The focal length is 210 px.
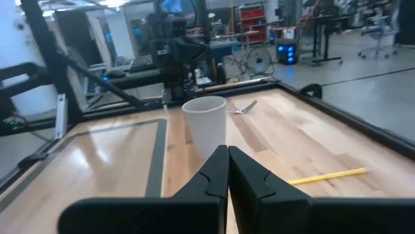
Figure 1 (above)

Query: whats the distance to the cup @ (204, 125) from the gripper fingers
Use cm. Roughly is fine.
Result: 27 cm.
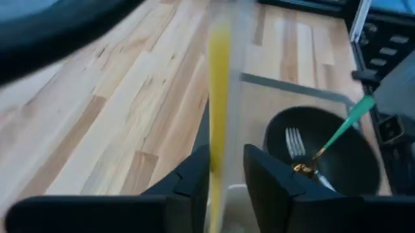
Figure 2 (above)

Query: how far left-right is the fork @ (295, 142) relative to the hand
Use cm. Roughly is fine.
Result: 13 cm right.
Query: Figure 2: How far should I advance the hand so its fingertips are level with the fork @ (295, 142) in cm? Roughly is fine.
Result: 21 cm.
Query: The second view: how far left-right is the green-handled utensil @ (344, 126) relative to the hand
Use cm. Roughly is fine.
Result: 19 cm right.
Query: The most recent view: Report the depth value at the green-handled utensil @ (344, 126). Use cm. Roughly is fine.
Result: 31 cm.
